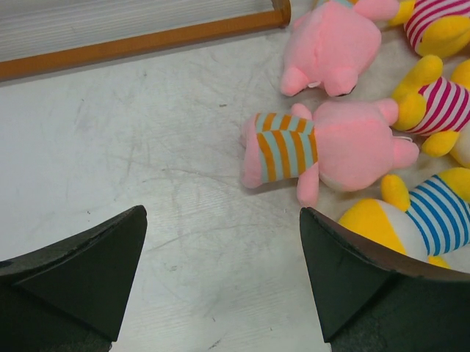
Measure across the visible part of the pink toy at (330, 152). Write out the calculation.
True size ~ 19.1 cm
Opposite edges: (244, 161), (415, 145)
Size in pixels = sqrt((415 - 244)**2 + (161 - 145)**2) = 172 px
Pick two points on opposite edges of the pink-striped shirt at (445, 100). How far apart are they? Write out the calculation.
True size ~ 6.2 cm
Opposite edges: (436, 132), (451, 81)
Size in pixels = sqrt((451 - 436)**2 + (132 - 81)**2) = 53 px
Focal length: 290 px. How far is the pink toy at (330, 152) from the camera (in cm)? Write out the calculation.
Depth = focal length * true size / size in pixels = 290 * 19.1 / 172 = 32.2 cm
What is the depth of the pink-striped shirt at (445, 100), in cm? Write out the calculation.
Depth = focal length * true size / size in pixels = 290 * 6.2 / 53 = 33.9 cm
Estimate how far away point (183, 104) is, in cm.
40.9
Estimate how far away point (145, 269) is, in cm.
36.9
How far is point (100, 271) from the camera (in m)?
0.10
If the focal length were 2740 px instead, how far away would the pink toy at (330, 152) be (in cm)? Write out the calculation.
Depth = focal length * true size / size in pixels = 2740 * 19.1 / 172 = 304.3 cm
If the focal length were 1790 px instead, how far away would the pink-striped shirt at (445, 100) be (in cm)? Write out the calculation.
Depth = focal length * true size / size in pixels = 1790 * 6.2 / 53 = 209.4 cm
